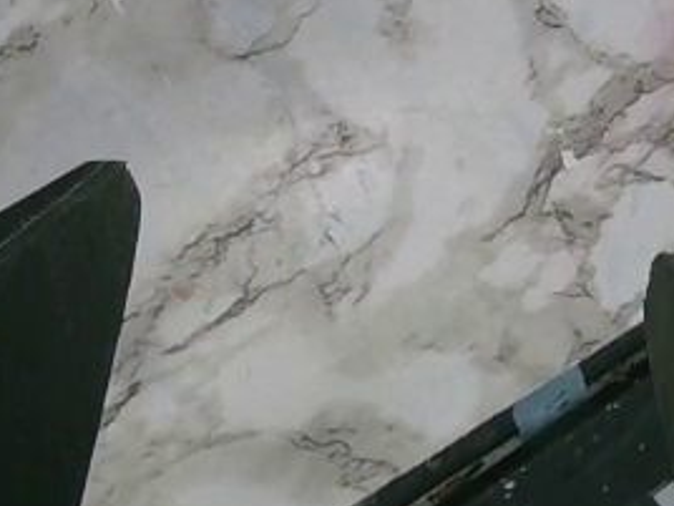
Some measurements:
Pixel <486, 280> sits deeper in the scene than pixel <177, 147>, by 0.05 meters.
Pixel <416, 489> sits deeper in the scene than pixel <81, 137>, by 0.07 meters.
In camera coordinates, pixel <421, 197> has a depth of 0.32 meters.
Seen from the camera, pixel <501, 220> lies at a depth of 0.34 meters.
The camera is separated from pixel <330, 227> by 0.31 meters.
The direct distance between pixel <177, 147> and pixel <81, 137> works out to 0.03 meters.
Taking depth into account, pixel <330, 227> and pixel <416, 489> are 0.10 meters apart.
